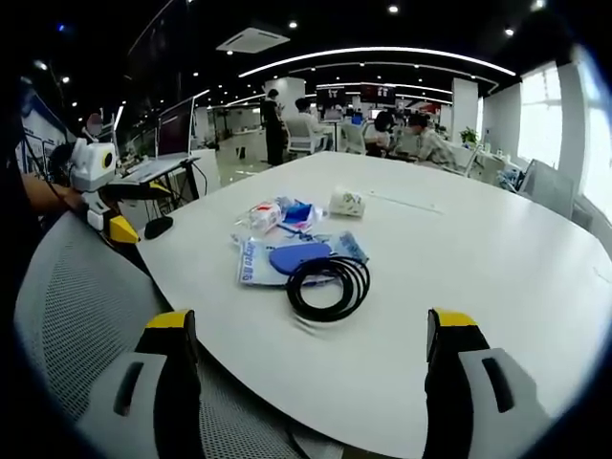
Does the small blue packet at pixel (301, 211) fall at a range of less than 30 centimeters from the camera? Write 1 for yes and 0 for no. 0
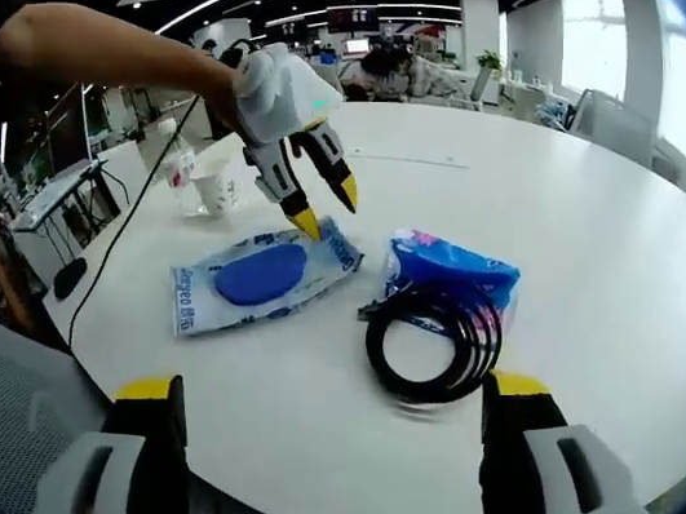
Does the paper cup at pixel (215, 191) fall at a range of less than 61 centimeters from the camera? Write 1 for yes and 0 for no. 1
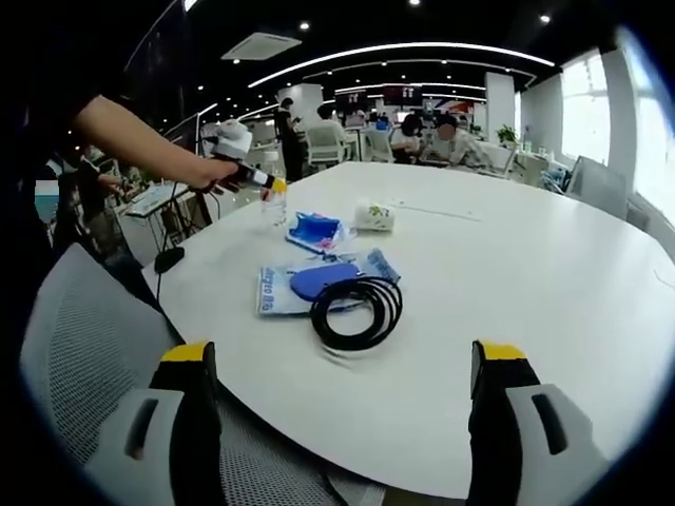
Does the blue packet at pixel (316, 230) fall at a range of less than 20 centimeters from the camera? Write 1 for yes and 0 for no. 0
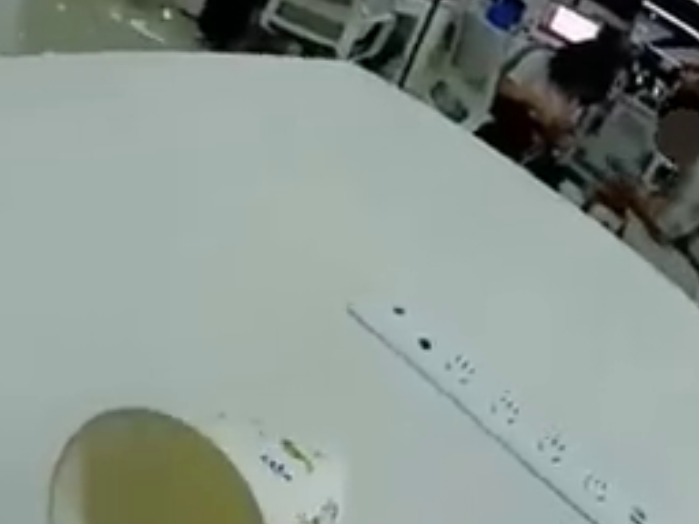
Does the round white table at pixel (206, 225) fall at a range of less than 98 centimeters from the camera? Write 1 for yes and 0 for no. 1
